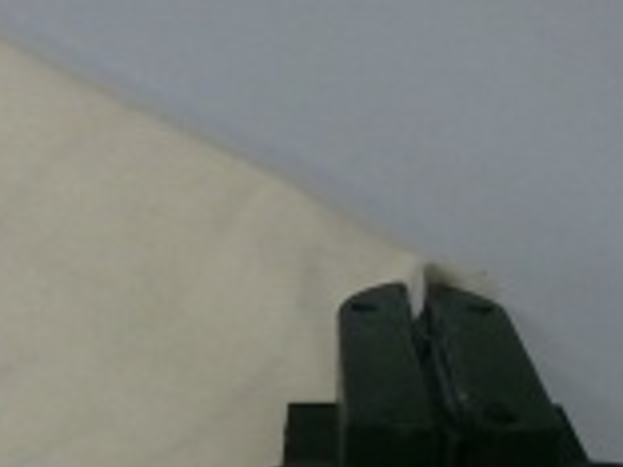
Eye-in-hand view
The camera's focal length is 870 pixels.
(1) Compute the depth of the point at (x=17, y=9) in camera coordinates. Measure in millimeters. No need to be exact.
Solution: 167 millimetres.
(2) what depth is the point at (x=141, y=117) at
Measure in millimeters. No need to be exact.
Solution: 151 millimetres.
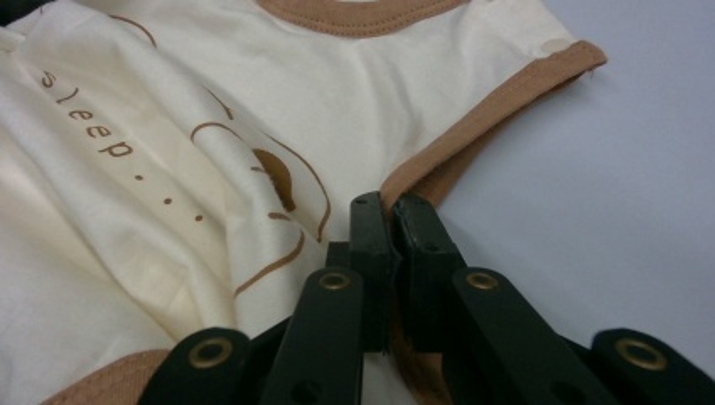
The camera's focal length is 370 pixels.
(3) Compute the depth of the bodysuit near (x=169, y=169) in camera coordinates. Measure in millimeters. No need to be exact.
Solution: 127 millimetres.
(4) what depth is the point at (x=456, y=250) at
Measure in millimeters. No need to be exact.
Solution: 74 millimetres.
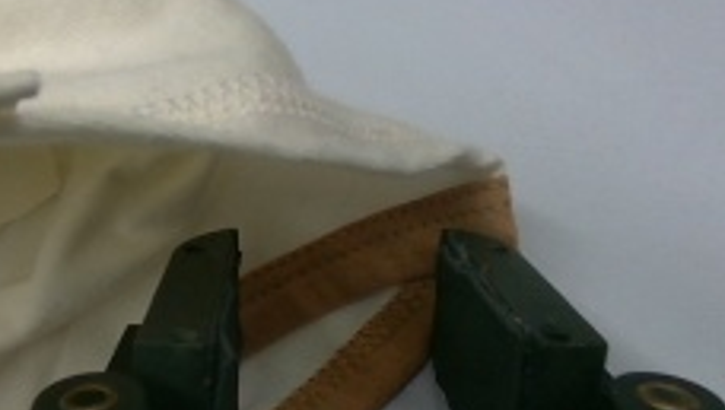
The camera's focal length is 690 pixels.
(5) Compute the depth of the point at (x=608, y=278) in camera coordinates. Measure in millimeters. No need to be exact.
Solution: 119 millimetres.
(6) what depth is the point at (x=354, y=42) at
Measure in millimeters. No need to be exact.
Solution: 146 millimetres.
